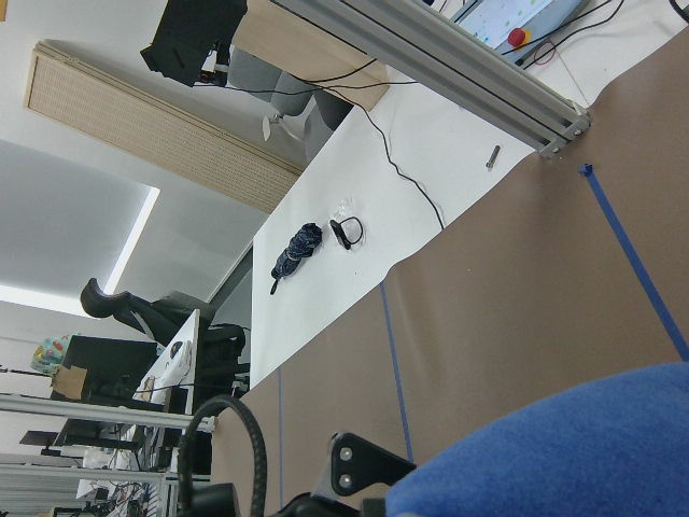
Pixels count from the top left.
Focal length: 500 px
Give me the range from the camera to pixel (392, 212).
44.2 inches

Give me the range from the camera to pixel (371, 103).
51.7 inches

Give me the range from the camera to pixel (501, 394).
24.4 inches

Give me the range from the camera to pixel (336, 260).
50.4 inches

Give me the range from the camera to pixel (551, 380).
22.3 inches

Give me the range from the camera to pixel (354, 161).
52.6 inches

